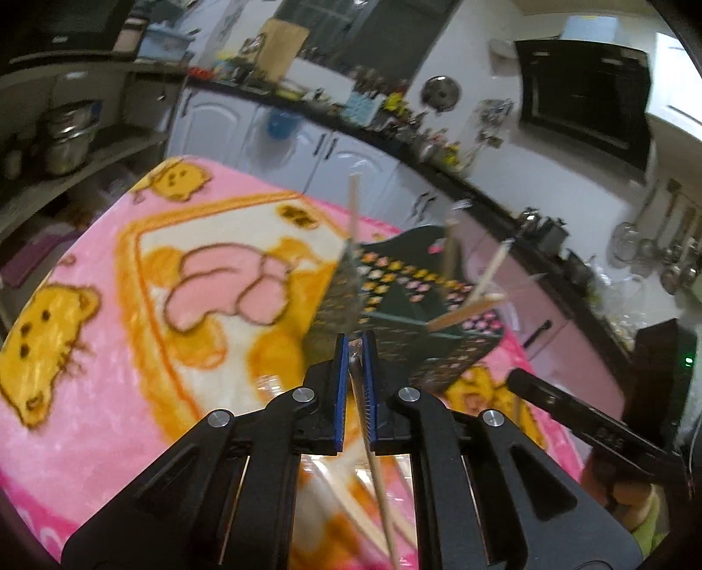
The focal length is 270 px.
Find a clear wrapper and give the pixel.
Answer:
(270, 385)

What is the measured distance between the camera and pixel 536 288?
0.551 meters

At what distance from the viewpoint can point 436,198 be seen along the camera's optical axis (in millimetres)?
1033

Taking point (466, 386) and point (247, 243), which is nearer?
point (466, 386)

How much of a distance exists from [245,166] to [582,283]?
4.935 feet

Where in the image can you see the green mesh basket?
[386,302]

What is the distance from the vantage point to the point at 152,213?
1.006ft

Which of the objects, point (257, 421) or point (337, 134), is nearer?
point (257, 421)

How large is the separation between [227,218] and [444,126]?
193.9cm

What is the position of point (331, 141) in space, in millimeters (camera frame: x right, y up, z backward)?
(-96, 704, -1258)

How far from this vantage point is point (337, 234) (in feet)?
1.702

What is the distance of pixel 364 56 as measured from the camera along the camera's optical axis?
144.9 centimetres

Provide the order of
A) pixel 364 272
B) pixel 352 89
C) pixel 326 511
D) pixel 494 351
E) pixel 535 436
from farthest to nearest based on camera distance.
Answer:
pixel 352 89, pixel 494 351, pixel 535 436, pixel 364 272, pixel 326 511

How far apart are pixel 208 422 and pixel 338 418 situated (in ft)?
0.126

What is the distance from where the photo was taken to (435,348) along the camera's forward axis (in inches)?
8.97

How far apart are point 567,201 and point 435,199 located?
0.691m

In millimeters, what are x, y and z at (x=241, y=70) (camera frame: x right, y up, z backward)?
(-621, 1193, -1106)

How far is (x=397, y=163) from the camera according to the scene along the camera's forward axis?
1.382 meters

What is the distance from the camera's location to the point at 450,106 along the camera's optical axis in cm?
162.3

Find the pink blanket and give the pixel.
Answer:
(109, 350)
